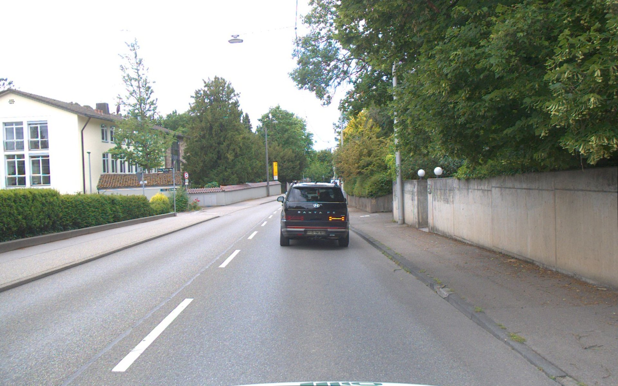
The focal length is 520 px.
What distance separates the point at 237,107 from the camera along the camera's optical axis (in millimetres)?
61302

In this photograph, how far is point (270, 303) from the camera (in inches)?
289

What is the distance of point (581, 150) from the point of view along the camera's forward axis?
16.7ft

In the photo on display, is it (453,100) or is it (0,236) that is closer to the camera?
(453,100)

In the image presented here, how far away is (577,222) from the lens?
7.80m

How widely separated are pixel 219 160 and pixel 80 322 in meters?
55.4

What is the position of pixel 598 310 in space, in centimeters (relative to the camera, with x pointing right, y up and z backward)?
(334, -135, -611)

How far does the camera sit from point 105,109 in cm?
5881

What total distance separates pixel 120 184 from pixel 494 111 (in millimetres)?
41710

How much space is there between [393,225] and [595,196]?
13.7m

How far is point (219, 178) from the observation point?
58.5 meters

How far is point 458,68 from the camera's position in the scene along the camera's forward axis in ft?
21.4

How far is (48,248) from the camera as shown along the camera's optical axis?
16.4 m

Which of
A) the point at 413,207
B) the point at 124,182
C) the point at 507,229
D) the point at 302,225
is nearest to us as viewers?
the point at 507,229

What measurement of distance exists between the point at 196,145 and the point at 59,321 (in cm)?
5457

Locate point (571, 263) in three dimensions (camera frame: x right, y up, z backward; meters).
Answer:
(3.96, -1.09, -8.01)

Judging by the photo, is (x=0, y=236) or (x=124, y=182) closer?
(x=0, y=236)

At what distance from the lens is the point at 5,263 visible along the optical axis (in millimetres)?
13069

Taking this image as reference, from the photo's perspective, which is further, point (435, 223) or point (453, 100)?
point (435, 223)

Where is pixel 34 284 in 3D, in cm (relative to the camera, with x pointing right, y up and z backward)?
(-537, -173, -998)

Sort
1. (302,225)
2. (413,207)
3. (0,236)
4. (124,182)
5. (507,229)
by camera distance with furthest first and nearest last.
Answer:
(124,182)
(413,207)
(0,236)
(302,225)
(507,229)

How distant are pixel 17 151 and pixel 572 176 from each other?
48950 mm

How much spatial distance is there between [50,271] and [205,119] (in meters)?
49.2
